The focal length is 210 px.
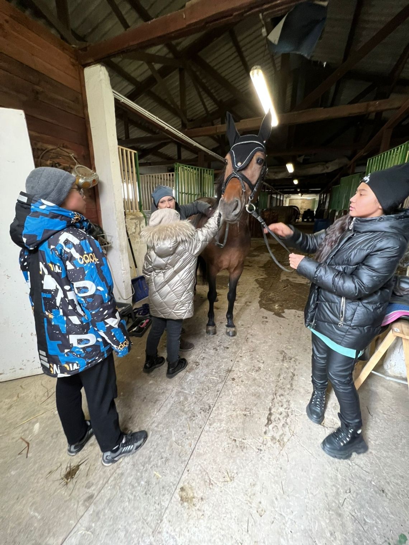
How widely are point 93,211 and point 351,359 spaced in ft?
10.5

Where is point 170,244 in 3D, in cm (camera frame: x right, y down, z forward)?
(-25, -20, 152)

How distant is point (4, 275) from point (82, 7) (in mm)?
3900

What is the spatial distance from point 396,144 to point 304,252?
25.1 feet

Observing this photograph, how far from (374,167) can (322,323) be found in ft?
16.6

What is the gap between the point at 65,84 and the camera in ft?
7.93

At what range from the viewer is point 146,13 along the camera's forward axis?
3229 millimetres

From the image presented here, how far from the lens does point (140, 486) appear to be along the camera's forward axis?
1.19m

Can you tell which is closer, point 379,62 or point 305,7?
point 305,7

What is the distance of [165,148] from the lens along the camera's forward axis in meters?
9.10

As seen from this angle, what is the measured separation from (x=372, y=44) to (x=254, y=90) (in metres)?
3.87

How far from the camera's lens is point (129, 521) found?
1056mm

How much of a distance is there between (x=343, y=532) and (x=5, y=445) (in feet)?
6.66

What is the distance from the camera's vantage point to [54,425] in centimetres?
154

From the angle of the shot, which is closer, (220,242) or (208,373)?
(208,373)

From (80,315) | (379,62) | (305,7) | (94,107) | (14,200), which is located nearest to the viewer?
(80,315)

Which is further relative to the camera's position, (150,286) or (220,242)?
(220,242)

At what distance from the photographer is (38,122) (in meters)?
2.19

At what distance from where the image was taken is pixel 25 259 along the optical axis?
1.01 m

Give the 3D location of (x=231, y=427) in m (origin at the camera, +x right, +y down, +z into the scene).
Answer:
(0.19, 1.12, 1.52)

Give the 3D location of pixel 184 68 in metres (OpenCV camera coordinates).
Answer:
(-0.45, -4.48, 4.65)

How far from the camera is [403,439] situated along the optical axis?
142cm

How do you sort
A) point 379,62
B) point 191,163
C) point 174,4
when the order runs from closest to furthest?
point 174,4
point 379,62
point 191,163
